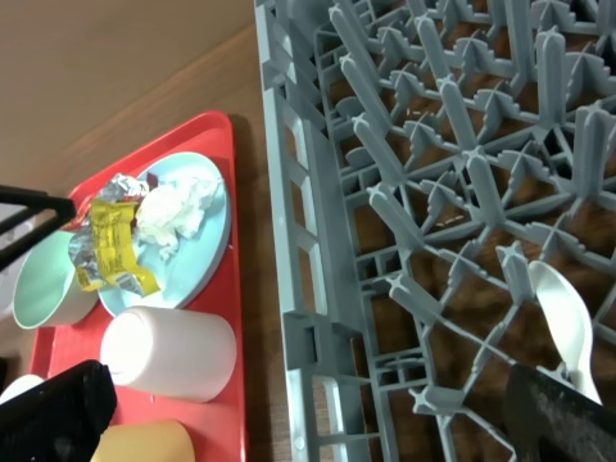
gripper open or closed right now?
The gripper is open, with its dark fingers apart at the bottom corners.
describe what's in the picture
A grey dish rack with a white spoon in it stands next to a red tray holding a light blue plate with crumpled wrappers and tissue, a pale green cup or bowl, a white cup-like item and a yellowish item.
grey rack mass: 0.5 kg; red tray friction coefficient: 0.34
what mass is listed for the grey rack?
The grey rack's mass is listed as 0.5 kg.
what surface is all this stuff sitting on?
A brown wood-look surface
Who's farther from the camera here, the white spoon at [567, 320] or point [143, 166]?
point [143, 166]
